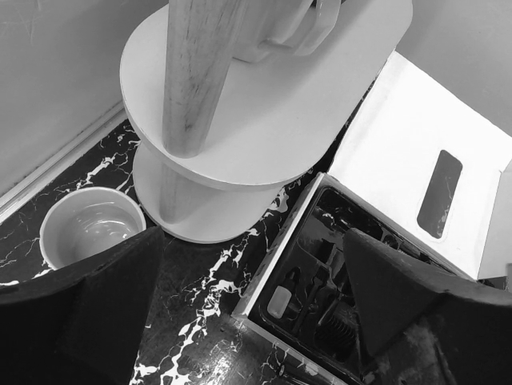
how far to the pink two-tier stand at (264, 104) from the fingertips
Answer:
13.6 centimetres
